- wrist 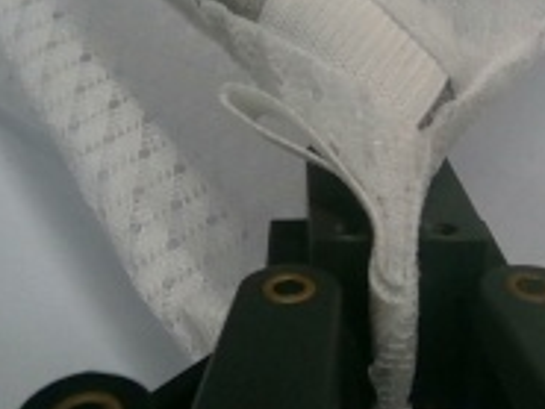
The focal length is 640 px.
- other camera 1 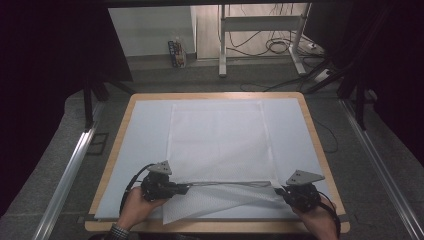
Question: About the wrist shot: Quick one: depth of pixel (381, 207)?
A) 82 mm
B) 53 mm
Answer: A

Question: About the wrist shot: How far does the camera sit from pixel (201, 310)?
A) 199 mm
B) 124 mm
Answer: B

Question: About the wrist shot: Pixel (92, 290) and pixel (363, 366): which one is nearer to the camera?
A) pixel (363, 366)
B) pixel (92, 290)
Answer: A

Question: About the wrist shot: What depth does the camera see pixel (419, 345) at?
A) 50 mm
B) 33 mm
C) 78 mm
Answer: C

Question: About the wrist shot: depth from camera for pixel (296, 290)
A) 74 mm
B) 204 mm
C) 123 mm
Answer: A

